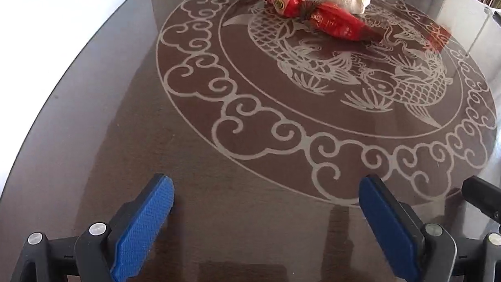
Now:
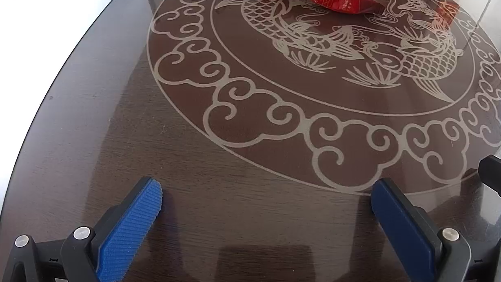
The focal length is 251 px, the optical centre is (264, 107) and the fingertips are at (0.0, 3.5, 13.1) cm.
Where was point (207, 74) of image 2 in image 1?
[216, 89]
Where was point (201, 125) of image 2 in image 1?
[209, 137]
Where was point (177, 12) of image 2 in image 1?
[186, 26]
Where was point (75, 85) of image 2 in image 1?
[81, 87]
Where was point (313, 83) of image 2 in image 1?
[313, 104]
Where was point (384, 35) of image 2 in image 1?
[380, 62]
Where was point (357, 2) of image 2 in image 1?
[357, 30]
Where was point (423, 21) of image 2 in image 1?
[417, 50]
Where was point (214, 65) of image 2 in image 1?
[222, 81]
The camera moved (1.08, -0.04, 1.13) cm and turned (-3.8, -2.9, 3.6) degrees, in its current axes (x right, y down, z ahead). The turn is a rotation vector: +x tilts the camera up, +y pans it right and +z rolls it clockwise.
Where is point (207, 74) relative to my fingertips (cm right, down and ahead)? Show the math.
Match in image 1: (216, 89)
Lens distortion: small
Corrected for the turn = (216, 89) rotated by (3.8, 2.9, -3.6) degrees = (227, 75)
Disparity in x = 227 - 207 = 20 px
Pixels from centre = 227 - 264 = -37 px
Depth = (focal length * move right - pixels from centre * move ahead) / disparity = (251 * 1.08 - (-37) * 1.13) / 20 = (271.08 - (-41.81)) / 20 = 312.89 / 20 = 15.6 cm
Right of the camera = (x - centre x) * depth / focal length = (207 - 264) * 15.6 / 251 = -3.5 cm
Down from the camera = (y - centre y) * depth / focal length = (74 - 107) * 15.6 / 251 = -2.1 cm
Offset = (right, down, depth) - fingertips = (-3.5, -2.1, 15.6) - (0.0, 3.5, 13.1) = (-3.5, -5.6, 2.5) cm
If I closed now, would that point be between the fingertips? no
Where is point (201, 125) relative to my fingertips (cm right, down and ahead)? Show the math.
Match in image 1: (209, 137)
Lens distortion: small
Corrected for the turn = (209, 137) rotated by (3.8, 2.9, -3.6) degrees = (224, 123)
Disparity in x = 224 - 201 = 23 px
Pixels from centre = 224 - 264 = -40 px
Depth = (focal length * move right - pixels from centre * move ahead) / disparity = (251 * 1.08 - (-40) * 1.13) / 23 = (271.08 - (-45.2)) / 23 = 316.28 / 23 = 13.8 cm
Right of the camera = (x - centre x) * depth / focal length = (201 - 264) * 13.8 / 251 = -3.5 cm
Down from the camera = (y - centre y) * depth / focal length = (125 - 107) * 13.8 / 251 = 1.0 cm
Offset = (right, down, depth) - fingertips = (-3.5, 1.0, 13.8) - (0.0, 3.5, 13.1) = (-3.5, -2.5, 0.7) cm
If I closed now, would that point be between the fingertips? no
